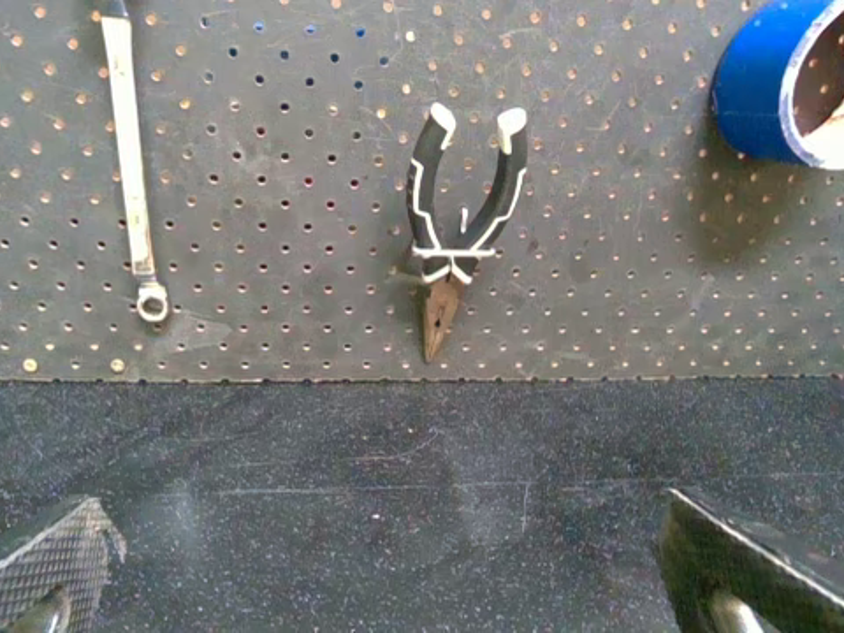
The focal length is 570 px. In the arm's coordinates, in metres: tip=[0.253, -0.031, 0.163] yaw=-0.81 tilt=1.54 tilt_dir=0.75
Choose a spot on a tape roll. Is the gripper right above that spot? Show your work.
Tape roll: pixel (827, 90)
Going straight down, the gripper lands: below the image
Offset right in the image ~ 0.240 m
Offset up in the image ~ 0.293 m
Image right, in the arm's axes = (cos(yaw), sin(yaw)) = (cos(-0.81), sin(-0.81)) = (0.689, -0.724)
Image up, in the arm's axes = (-sin(yaw), cos(yaw)) = (0.724, 0.689)
Move = offset right * image right + offset up * image up = 0.240 * (0.689, -0.724) + 0.293 * (0.724, 0.689) = (0.377, 0.028) m
Goal = tip + move = (0.253, -0.031) + (0.377, 0.028) = (0.630, -0.003) m
Length of the move = sqrt(0.377**2 + 0.028**2) = 0.378 m
Lined up (within 0.02 m)? 0.378 >= 0.02, so no
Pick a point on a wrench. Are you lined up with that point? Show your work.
Wrench: pixel (130, 138)
Going straight down, the gripper lands: below the image
Offset right in the image ~ -0.137 m
Offset up in the image ~ 0.227 m
Image right, in the arm's axes = (cos(yaw), sin(yaw)) = (cos(-0.81), sin(-0.81)) = (0.689, -0.724)
Image up, in the arm's axes = (-sin(yaw), cos(yaw)) = (0.724, 0.689)
Move = offset right * image right + offset up * image up = -0.137 * (0.689, -0.724) + 0.227 * (0.724, 0.689) = (0.070, 0.256) m
Goal = tip + move = (0.253, -0.031) + (0.070, 0.256) = (0.323, 0.225) m
Length of the move = sqrt(0.070**2 + 0.256**2) = 0.265 m
Lined up (within 0.02 m)? 0.265 >= 0.02, so no
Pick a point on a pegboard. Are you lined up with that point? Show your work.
Pegboard: pixel (693, 262)
Going straight down, the gripper lands: below the image
Offset right in the image ~ 0.202 m
Offset up in the image ~ 0.288 m
Image right, in the arm's axes = (cos(yaw), sin(yaw)) = (cos(-0.81), sin(-0.81)) = (0.689, -0.724)
Image up, in the arm's axes = (-sin(yaw), cos(yaw)) = (0.724, 0.689)
Move = offset right * image right + offset up * image up = 0.202 * (0.689, -0.724) + 0.288 * (0.724, 0.689) = (0.348, 0.052) m
Goal = tip + move = (0.253, -0.031) + (0.348, 0.052) = (0.601, 0.021) m
Length of the move = sqrt(0.348**2 + 0.052**2) = 0.352 m
Lined up (within 0.02 m)? 0.352 >= 0.02, so no
